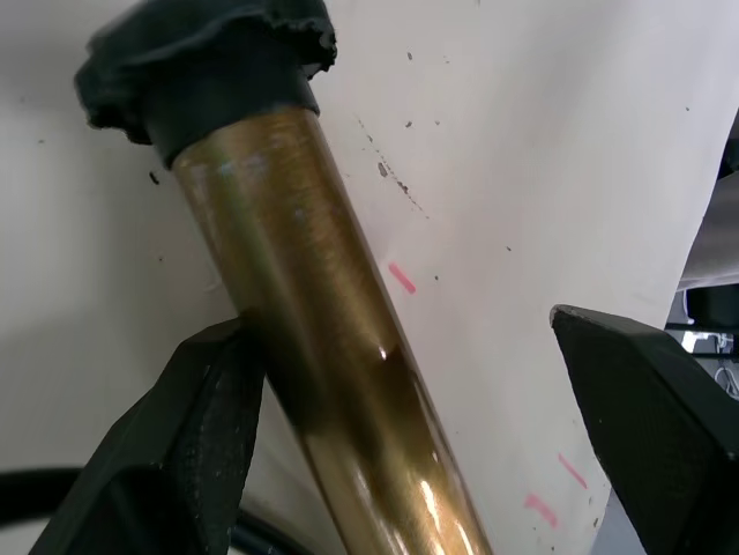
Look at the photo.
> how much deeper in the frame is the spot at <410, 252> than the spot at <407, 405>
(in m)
0.058 meters.
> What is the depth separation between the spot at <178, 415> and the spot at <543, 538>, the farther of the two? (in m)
0.113 meters.
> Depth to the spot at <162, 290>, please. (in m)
0.100 meters.
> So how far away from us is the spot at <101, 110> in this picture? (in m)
0.080 meters.
